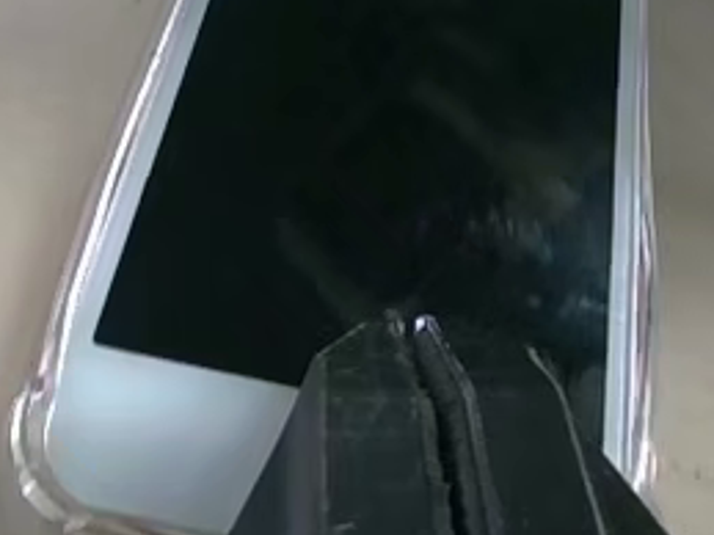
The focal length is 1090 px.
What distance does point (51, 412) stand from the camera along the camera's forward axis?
9.8cm

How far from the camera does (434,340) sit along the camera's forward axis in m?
0.087

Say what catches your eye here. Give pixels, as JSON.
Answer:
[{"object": "clear plastic phone case", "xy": [48, 486]}]

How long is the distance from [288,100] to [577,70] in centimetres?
3.5

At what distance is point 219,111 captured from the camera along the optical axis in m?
0.120

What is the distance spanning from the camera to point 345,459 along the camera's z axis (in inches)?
2.68

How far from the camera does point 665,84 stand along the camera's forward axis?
14.6 centimetres

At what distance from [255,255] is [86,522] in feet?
0.103

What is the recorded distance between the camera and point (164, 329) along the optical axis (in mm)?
103

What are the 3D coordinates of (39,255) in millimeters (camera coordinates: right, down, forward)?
(-34, -1, 116)

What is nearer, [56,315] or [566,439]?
[566,439]

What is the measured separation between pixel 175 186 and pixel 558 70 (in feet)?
0.158

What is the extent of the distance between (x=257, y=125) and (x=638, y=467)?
53mm

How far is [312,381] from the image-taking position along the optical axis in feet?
0.265

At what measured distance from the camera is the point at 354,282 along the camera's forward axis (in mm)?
111

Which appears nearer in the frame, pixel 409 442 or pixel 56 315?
pixel 409 442

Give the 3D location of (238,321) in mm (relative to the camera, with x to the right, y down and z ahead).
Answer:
(-12, 5, 105)
